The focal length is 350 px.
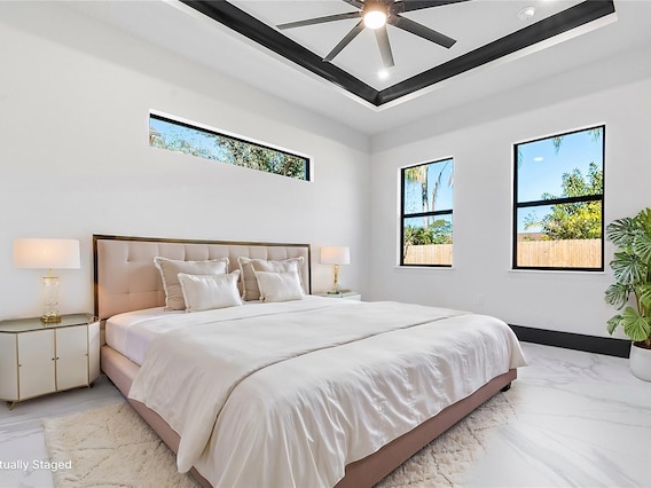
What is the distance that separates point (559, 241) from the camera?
395 cm

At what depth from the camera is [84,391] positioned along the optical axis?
2700 millimetres

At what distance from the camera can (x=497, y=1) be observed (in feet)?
9.50

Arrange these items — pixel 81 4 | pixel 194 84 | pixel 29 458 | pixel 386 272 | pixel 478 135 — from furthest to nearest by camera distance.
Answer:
pixel 386 272 → pixel 478 135 → pixel 194 84 → pixel 81 4 → pixel 29 458

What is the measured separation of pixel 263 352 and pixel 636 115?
13.9 feet

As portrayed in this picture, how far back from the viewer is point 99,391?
106 inches

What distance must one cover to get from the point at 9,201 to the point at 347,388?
9.80ft

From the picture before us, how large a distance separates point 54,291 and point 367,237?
164 inches

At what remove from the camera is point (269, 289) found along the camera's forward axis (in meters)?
3.58

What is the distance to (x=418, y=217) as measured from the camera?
5.34m

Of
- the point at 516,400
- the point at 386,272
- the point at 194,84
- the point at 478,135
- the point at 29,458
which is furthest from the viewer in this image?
the point at 386,272

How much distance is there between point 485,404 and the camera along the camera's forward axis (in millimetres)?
2415

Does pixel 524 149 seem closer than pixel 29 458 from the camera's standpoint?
No

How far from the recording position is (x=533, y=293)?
4039 mm

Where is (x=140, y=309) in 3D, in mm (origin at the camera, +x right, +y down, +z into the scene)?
(-1695, 605, 3218)

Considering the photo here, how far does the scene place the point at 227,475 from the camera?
1171mm

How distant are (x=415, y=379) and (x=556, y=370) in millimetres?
2177

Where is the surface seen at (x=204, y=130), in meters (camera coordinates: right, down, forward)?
(-1.36, -1.28, 3.93)

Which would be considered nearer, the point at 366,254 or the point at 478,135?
the point at 478,135

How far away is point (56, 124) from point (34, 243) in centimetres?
110

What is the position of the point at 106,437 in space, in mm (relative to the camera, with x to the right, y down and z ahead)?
(-1270, 1120, 2037)

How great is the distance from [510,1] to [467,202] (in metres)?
2.33
